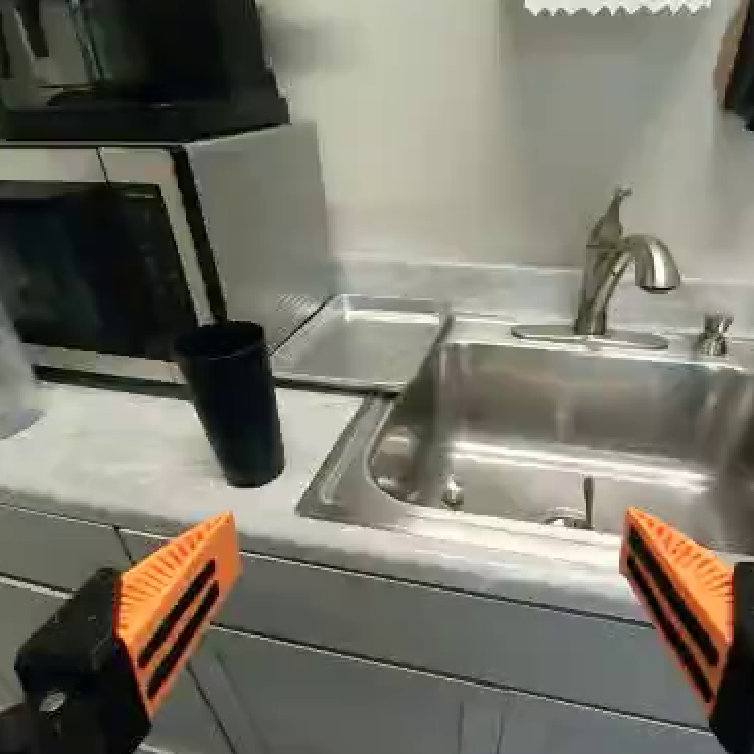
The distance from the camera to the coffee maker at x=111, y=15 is 57.2 centimetres.
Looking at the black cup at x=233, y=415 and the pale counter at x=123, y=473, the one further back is the pale counter.
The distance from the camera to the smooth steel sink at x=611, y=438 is 86.8 centimetres.
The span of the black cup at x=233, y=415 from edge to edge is 7.8 centimetres.
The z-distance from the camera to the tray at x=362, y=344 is 83.7 centimetres.
